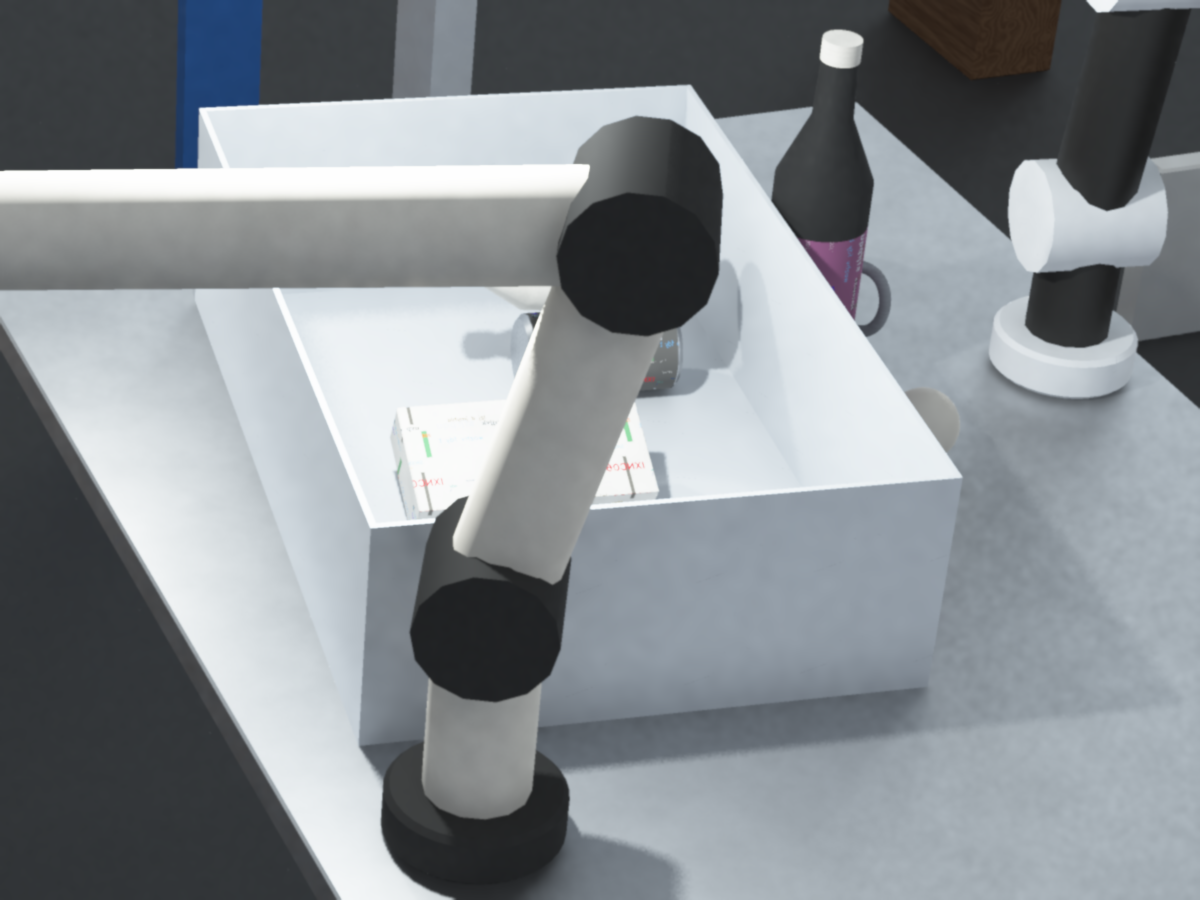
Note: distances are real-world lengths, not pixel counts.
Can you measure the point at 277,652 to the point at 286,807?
Around 0.17m

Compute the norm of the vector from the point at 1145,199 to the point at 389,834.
Around 0.87m

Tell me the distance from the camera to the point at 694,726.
Around 2.19m

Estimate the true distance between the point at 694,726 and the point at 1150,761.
Around 0.31m

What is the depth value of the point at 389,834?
Around 2.05m

